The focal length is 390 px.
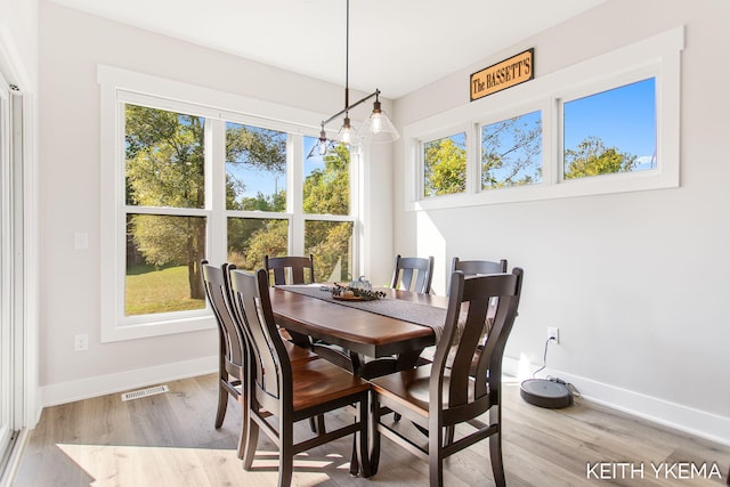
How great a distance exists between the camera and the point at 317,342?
248 centimetres

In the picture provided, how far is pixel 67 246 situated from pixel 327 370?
2.08 metres

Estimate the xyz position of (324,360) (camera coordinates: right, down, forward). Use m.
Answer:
(-0.21, 0.62, 2.06)

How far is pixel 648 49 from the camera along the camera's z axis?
241 cm

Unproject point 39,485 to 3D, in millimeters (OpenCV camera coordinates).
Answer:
(-1461, 1085, 1757)

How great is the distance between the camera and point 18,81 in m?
2.10

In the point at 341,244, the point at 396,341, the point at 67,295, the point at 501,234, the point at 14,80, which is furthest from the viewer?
the point at 341,244

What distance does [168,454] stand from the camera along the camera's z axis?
2.01 m

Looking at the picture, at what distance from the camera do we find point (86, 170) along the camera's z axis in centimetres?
273

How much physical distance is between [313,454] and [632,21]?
322cm

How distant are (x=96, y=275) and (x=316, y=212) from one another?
6.31ft

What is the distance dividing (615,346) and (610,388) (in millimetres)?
280

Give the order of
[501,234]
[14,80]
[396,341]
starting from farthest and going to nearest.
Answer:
[501,234] > [14,80] > [396,341]

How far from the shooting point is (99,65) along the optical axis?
2.76 m

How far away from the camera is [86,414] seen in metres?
2.46

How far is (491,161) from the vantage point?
11.4 ft

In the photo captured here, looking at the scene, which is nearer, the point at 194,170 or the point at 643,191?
the point at 643,191

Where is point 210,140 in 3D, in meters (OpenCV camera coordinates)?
(-1.30, -0.87, 3.30)

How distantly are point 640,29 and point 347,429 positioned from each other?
9.52 feet

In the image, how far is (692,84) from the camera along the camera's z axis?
7.37 ft

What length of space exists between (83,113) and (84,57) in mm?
388

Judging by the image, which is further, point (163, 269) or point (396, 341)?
point (163, 269)

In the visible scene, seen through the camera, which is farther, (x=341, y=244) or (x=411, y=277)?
(x=341, y=244)
